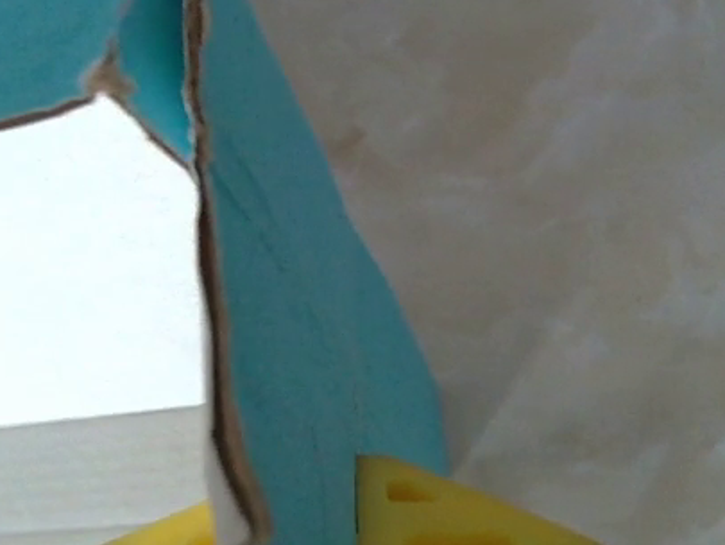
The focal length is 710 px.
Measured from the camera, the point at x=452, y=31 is 19 centimetres away.
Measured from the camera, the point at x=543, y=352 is 17 centimetres away.
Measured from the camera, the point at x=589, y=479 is 16 centimetres away.
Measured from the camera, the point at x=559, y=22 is 18 centimetres away.
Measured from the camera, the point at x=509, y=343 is 17 centimetres away.
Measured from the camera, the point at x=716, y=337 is 16 centimetres away.
